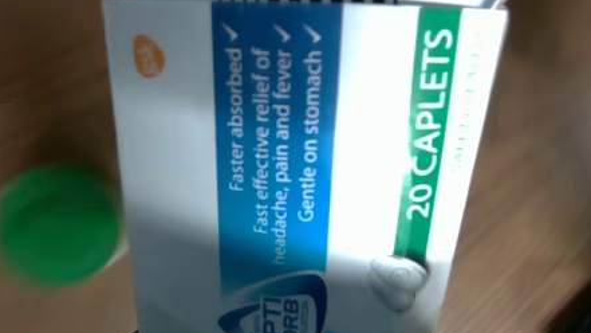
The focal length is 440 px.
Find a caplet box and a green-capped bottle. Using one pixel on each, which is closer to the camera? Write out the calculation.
Caplet box: pixel (291, 173), depth ~ 5.9 cm
Green-capped bottle: pixel (50, 223), depth ~ 23.6 cm
Compare the depths: 5.9 < 23.6
Closer to the camera: caplet box
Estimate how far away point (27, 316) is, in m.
0.306
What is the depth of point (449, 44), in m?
0.054
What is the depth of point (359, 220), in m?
0.060
